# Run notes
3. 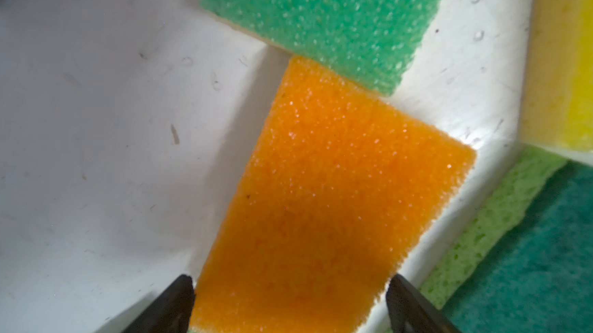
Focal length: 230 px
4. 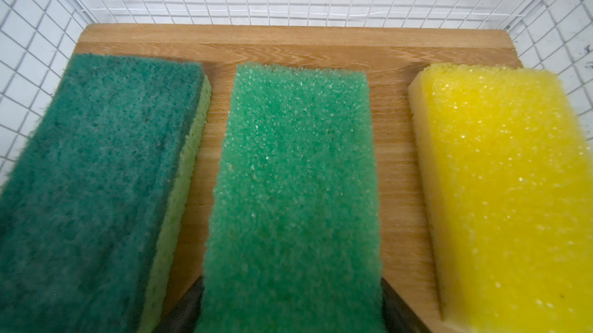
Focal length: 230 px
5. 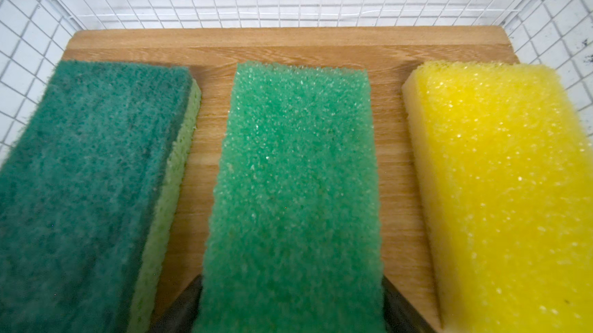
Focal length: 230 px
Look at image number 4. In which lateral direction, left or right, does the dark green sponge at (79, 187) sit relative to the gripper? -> left
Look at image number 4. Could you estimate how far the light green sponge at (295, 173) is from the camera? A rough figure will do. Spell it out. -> four inches
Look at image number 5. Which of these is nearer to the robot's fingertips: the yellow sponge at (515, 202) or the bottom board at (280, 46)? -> the yellow sponge
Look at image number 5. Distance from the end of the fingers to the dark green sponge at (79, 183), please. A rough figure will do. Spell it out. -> four inches
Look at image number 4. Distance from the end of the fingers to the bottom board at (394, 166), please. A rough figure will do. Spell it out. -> three inches
